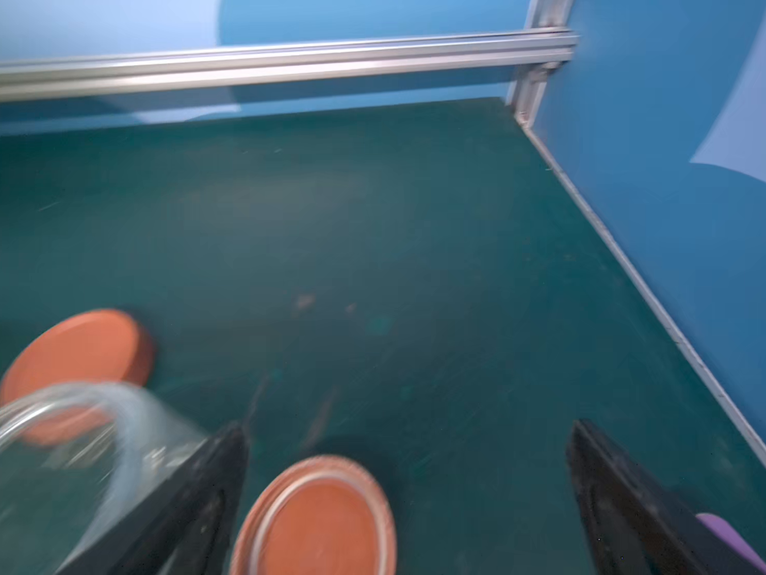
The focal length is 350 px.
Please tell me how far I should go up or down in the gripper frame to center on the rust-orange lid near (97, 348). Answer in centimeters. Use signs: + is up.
-9

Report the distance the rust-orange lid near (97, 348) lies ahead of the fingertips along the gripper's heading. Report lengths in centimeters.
13

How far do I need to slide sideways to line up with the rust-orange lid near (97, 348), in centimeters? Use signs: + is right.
-22

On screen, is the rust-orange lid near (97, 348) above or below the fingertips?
above

